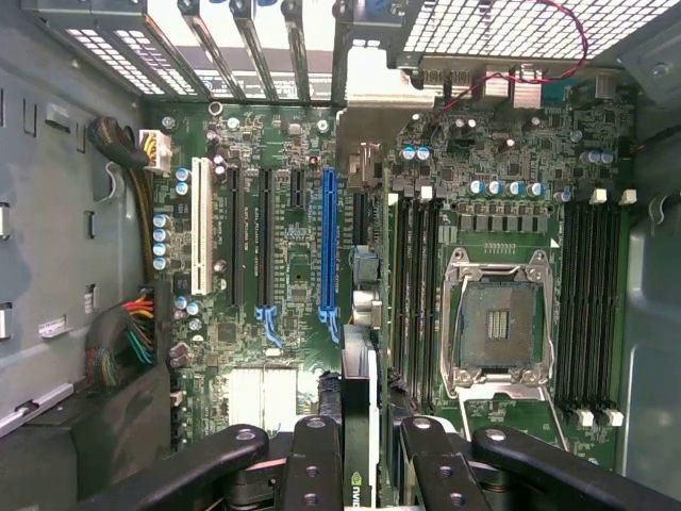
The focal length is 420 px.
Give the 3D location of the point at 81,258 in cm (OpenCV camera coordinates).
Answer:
(-13.0, -0.1, 20.9)

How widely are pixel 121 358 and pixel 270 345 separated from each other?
0.298 ft

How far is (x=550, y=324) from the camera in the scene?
0.939 feet

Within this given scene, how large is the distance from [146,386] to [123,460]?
0.04m

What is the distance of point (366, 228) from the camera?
27.6 cm

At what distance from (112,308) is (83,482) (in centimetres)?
8.7

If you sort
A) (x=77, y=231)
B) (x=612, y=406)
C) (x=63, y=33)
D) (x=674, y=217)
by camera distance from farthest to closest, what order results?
(x=612, y=406) > (x=674, y=217) > (x=77, y=231) > (x=63, y=33)

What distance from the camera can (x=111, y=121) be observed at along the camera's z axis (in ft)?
0.69

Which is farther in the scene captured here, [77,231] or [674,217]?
[674,217]

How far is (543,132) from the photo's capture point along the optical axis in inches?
11.03

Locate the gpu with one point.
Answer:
(358, 395)

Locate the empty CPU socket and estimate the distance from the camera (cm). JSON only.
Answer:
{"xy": [499, 319], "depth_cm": 28.4}

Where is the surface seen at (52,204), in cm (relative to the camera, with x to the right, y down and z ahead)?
(-12.9, -2.5, 18.6)

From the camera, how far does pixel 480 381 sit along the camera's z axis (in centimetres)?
28.1

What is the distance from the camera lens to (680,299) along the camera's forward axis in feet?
0.81

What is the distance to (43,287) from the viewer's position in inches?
7.09

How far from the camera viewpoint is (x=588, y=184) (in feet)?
0.92

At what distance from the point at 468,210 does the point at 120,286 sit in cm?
22.4

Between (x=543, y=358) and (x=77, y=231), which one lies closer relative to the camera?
(x=77, y=231)
